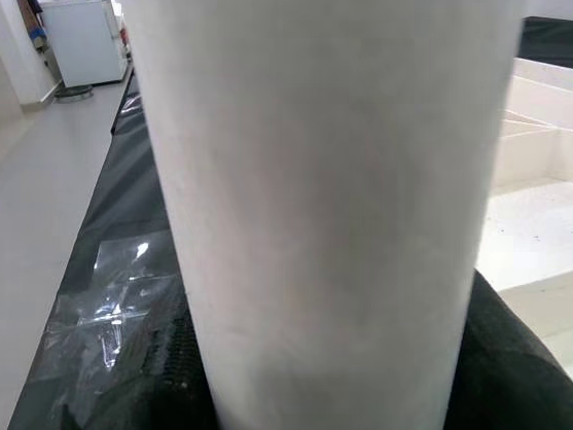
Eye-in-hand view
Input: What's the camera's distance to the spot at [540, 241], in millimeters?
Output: 257
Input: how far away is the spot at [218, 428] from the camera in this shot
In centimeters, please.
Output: 6.4
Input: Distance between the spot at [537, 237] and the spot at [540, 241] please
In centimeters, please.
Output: 0.4
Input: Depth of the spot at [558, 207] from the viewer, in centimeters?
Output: 28.6
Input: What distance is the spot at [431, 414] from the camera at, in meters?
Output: 0.059
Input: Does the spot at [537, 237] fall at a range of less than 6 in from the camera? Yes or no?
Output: no
